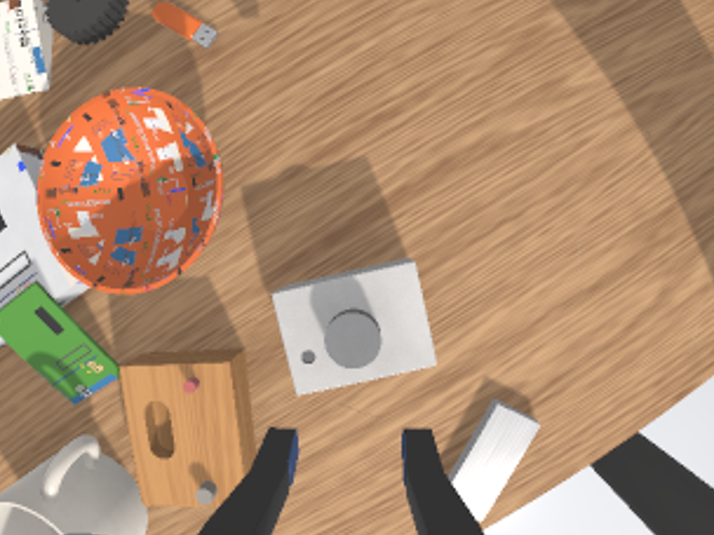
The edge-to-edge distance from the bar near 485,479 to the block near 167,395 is 114 millimetres.
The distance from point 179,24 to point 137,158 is 88 millimetres.
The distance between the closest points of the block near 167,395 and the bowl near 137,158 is 44 millimetres.
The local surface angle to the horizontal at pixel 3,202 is 0°.
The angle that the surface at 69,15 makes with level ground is 1°.
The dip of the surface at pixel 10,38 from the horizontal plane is 28°.
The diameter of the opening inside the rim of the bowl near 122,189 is 106 millimetres.
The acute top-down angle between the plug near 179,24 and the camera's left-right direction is 33°.
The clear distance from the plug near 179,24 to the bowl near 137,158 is 55 millimetres.
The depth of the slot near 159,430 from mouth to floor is 14 millimetres.
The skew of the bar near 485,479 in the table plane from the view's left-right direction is 63°.
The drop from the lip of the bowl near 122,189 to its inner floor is 50 millimetres.
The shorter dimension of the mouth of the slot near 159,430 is 16 millimetres.
